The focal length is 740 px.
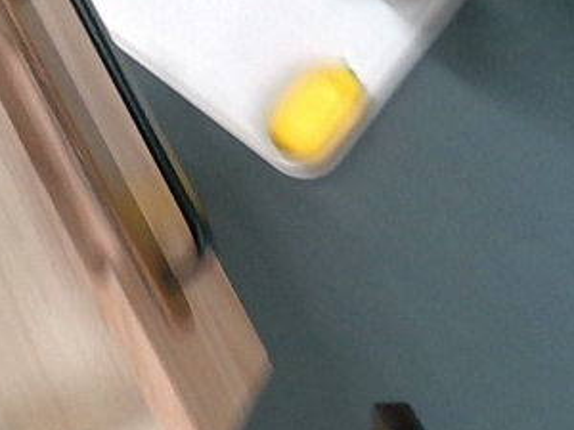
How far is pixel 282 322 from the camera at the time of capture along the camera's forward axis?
62.3cm

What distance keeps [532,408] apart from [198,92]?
0.361 metres

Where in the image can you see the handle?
(136, 113)

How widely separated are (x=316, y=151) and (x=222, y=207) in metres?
0.097

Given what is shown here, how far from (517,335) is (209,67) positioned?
1.047ft

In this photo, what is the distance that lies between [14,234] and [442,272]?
0.340 meters

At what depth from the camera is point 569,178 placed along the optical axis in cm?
57.6

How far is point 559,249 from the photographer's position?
0.585 metres

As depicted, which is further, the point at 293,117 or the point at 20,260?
the point at 293,117

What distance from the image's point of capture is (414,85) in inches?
22.71

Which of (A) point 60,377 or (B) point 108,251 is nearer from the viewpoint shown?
(B) point 108,251

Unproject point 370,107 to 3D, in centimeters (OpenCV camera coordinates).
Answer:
(6.3, -8.4, 58.2)

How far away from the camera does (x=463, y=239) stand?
1.945 feet

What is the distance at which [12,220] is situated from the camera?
39.4 cm

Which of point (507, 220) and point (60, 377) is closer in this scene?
point (60, 377)

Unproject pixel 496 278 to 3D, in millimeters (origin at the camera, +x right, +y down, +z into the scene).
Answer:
(158, 47, 595)

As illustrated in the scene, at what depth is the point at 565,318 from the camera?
59.4 centimetres

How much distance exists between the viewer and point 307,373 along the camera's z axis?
0.628 metres
